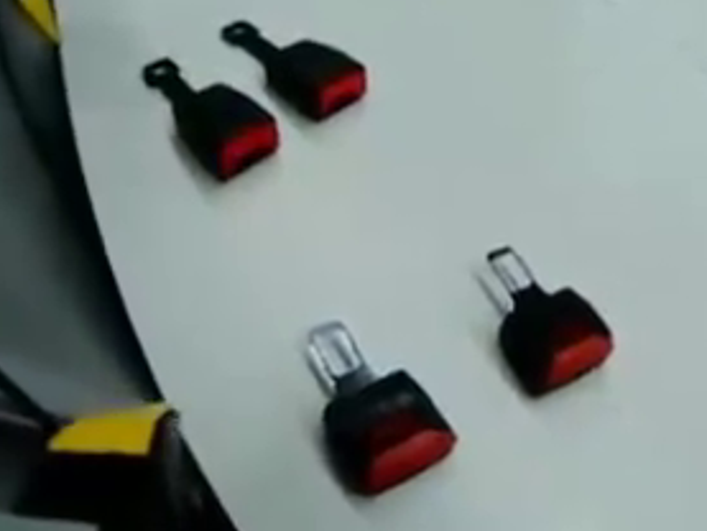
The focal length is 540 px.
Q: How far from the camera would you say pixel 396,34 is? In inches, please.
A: Roughly 17.5 in
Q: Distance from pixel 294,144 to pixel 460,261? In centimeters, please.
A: Roughly 14.1 cm
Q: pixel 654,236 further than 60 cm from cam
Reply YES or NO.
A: NO
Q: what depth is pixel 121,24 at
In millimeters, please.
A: Roughly 447 mm
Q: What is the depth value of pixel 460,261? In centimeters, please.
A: Roughly 31.3 cm
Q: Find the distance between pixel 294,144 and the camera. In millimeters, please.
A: Roughly 363 mm
